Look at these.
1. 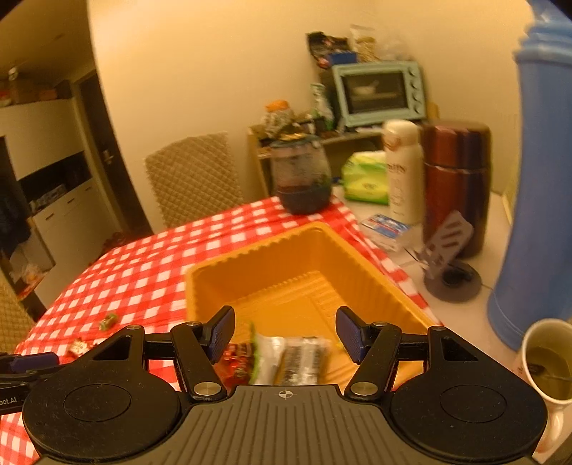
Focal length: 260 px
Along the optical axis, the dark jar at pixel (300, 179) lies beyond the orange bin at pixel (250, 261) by 15.4 cm.
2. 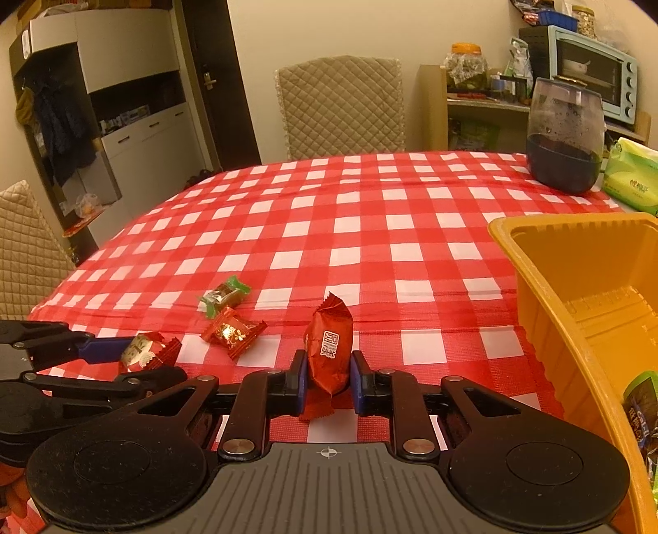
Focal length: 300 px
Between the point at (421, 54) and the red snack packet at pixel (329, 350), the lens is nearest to the red snack packet at pixel (329, 350).
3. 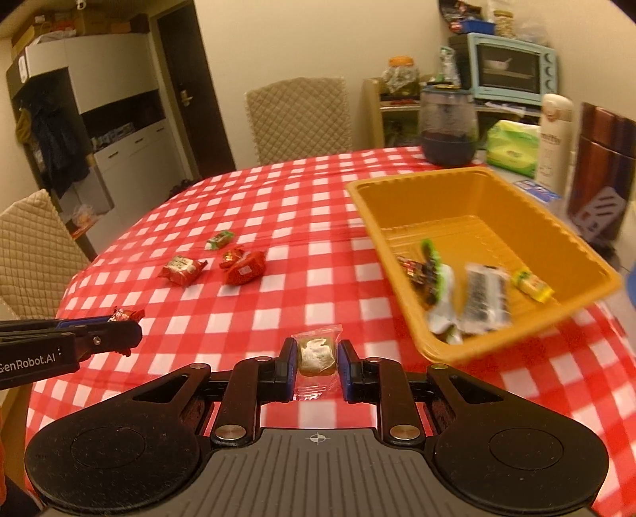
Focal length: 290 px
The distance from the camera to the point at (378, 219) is 37.8 cm.
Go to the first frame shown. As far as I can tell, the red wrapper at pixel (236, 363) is 25.6 cm from the camera.
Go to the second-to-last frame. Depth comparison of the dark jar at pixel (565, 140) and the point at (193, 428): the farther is the dark jar at pixel (565, 140).
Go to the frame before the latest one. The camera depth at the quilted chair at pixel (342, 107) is 92.2 cm.
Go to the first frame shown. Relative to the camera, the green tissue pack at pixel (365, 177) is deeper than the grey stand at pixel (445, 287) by 24.9 cm.
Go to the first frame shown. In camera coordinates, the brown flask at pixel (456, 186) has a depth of 30.0 cm.
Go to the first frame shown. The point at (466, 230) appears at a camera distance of 26.1 cm.
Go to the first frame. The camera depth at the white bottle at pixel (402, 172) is 40.9 cm.
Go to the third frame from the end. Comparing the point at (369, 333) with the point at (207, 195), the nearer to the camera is the point at (369, 333).
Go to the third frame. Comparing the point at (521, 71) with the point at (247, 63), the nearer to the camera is the point at (521, 71).
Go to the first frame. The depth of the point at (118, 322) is 39.4 cm.
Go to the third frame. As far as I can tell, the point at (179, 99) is 257.5 cm from the camera.
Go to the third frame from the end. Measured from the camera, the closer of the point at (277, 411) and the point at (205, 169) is the point at (277, 411).
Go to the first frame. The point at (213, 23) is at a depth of 101.5 cm.
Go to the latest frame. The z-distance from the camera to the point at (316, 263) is 35.6 cm.
